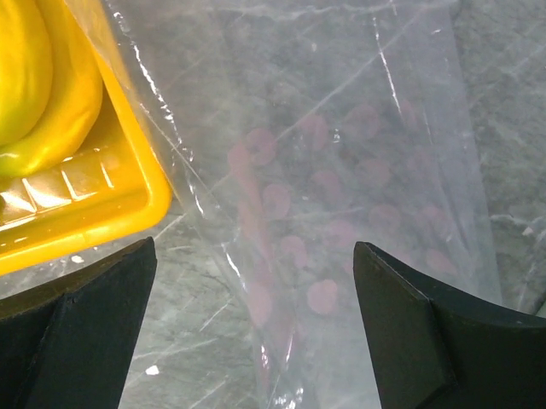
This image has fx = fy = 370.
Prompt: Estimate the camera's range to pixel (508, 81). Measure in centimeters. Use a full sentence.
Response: Pixel (508, 81) has a depth from the camera of 29 cm.

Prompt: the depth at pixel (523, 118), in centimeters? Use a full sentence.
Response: Pixel (523, 118) appears at a camera distance of 30 cm.

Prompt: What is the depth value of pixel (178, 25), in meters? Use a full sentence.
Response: Pixel (178, 25) appears at a camera distance of 0.24 m.

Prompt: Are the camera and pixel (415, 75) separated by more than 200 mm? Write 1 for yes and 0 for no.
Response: 1

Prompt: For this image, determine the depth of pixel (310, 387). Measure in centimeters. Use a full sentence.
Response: The camera is separated from pixel (310, 387) by 32 cm.

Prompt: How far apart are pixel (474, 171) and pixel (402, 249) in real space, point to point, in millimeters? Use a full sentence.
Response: A string stretched from pixel (474, 171) to pixel (402, 249) would measure 86 mm.

